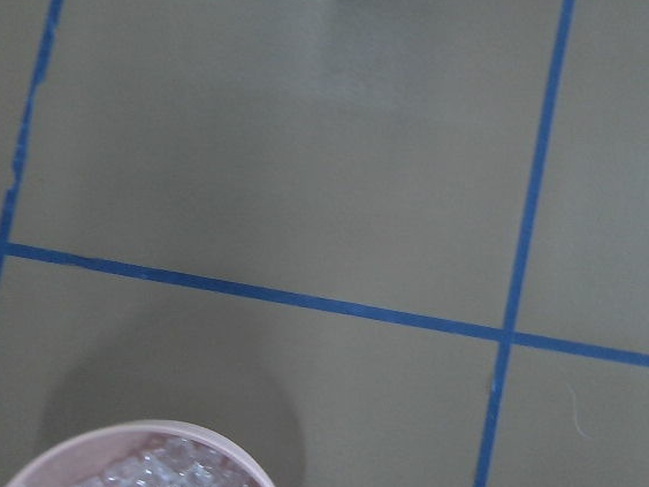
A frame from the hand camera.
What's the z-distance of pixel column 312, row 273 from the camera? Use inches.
About 17 in.
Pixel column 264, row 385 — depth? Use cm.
About 42 cm.
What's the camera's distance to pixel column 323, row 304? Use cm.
About 42 cm.
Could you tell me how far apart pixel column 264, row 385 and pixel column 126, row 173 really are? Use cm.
About 20 cm.
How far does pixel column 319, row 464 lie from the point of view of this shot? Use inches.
About 16 in.
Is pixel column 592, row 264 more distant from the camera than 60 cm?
No.
